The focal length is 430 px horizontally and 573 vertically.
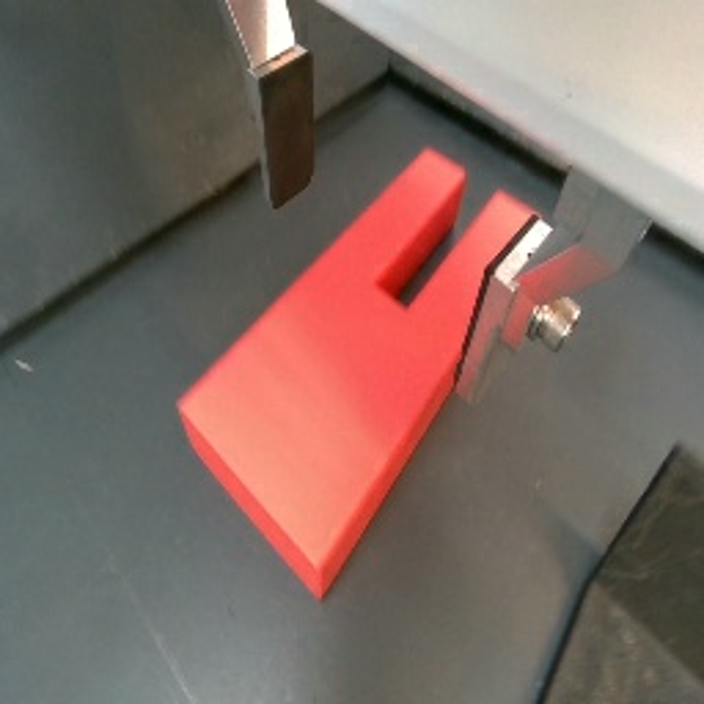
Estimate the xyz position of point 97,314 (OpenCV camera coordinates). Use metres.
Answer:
(-0.109, -0.013, 0.189)

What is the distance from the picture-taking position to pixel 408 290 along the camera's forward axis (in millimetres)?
201

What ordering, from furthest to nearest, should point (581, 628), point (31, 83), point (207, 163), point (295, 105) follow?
point (207, 163), point (31, 83), point (295, 105), point (581, 628)

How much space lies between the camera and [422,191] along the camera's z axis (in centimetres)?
19.7

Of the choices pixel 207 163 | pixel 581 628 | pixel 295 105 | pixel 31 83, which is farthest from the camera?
pixel 207 163

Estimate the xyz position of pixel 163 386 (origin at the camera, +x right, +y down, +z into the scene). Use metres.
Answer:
(-0.072, 0.010, 0.173)

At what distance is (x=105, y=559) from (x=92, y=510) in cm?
1.6

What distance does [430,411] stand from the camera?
6.08 inches

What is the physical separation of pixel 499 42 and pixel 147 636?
0.146m

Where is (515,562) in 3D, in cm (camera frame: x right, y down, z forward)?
(5.8, 5.2, 14.4)

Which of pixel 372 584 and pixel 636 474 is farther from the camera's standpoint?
pixel 636 474

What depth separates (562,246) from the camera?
9.5 cm

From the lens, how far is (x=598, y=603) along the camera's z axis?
0.132m

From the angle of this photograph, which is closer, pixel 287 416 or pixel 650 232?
pixel 287 416

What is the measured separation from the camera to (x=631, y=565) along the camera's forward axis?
0.130 metres

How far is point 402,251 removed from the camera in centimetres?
18.0

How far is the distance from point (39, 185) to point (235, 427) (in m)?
0.122

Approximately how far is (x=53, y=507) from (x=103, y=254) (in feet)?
0.281

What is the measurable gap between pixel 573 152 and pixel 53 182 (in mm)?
198

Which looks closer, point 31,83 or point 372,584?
point 372,584

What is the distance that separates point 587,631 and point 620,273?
140 mm

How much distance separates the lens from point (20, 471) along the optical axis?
154 millimetres

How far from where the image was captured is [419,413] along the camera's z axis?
0.143 meters
